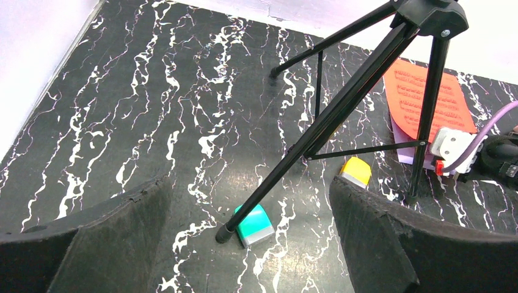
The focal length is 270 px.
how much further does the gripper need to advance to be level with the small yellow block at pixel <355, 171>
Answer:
Something like 6.4 in.
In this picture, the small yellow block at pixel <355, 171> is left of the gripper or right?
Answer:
right
